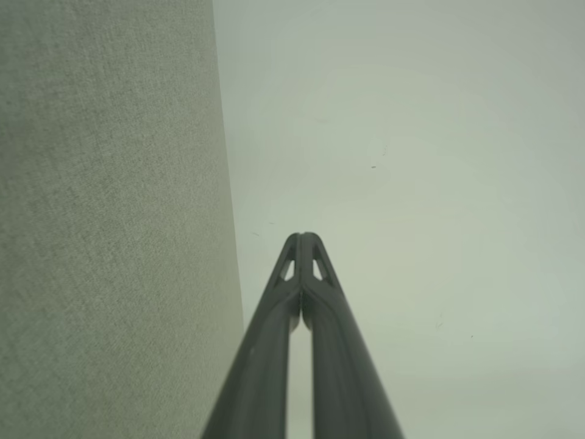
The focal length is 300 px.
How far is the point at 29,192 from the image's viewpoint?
111 mm

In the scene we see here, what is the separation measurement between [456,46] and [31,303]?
578mm

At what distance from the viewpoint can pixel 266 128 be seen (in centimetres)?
54.7

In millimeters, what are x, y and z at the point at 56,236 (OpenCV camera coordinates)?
(-101, 7, 126)

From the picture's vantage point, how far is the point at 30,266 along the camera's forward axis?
0.12 metres

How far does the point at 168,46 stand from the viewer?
7.62 inches

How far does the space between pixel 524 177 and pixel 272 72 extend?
507 millimetres

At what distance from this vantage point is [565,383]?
0.80 m

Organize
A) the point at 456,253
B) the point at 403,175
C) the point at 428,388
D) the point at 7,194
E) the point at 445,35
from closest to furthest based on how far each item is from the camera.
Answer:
the point at 7,194 → the point at 445,35 → the point at 403,175 → the point at 456,253 → the point at 428,388

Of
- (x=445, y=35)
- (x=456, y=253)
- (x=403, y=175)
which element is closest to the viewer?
(x=445, y=35)

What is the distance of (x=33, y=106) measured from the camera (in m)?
0.11

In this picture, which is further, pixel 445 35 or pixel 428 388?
pixel 428 388

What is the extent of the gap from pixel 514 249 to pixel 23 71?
78.5 cm

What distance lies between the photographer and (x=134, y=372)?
197 mm

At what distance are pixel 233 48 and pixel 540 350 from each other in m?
1.01

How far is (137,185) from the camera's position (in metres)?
0.18

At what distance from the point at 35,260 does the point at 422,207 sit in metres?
0.61

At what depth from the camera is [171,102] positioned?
209 mm

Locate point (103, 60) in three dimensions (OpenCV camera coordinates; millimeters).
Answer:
(-91, -76, 137)

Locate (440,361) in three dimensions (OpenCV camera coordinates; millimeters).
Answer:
(422, 409, 845)

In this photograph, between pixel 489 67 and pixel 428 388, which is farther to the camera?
pixel 428 388

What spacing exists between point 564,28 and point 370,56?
0.29m
